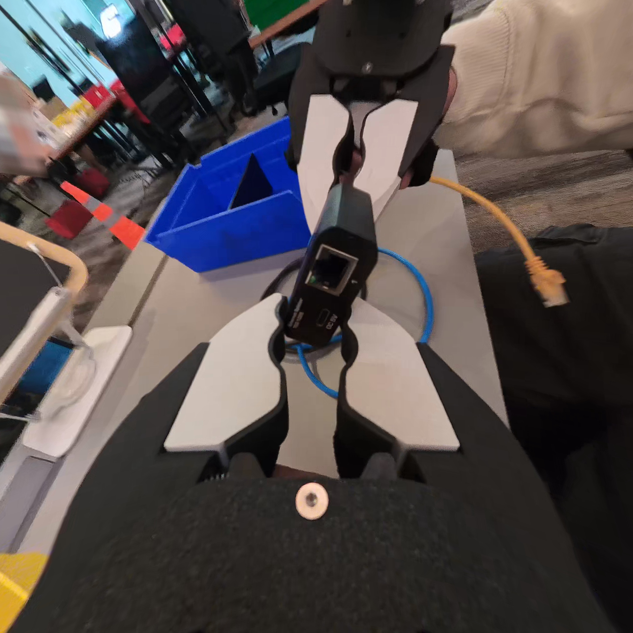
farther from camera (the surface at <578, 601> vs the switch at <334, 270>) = switch at <334, 270>
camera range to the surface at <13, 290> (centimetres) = 37
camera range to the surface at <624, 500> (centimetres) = 23
